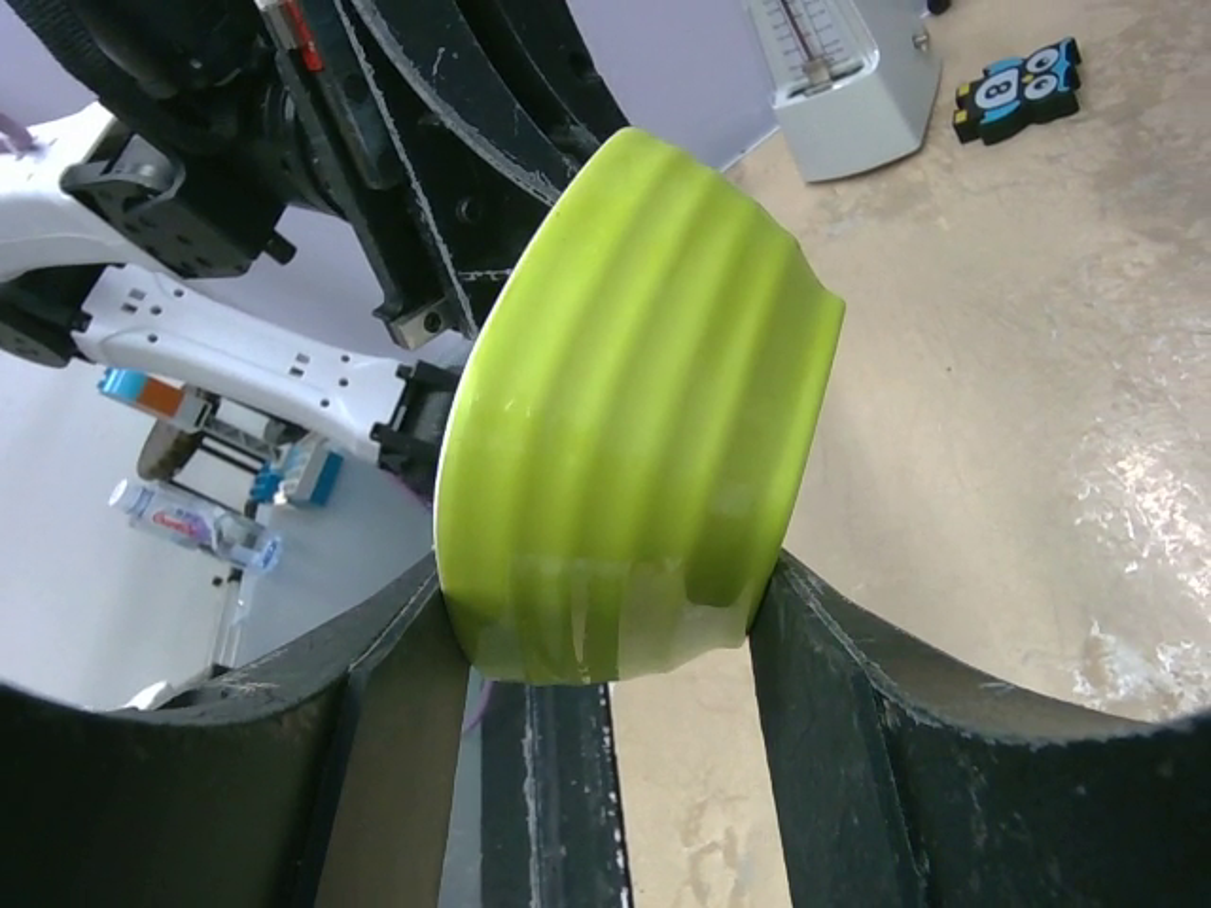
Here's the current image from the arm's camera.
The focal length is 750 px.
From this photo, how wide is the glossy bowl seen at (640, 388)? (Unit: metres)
0.053 m

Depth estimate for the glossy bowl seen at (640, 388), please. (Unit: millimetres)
106 mm

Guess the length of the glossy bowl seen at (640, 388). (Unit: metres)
0.091 m

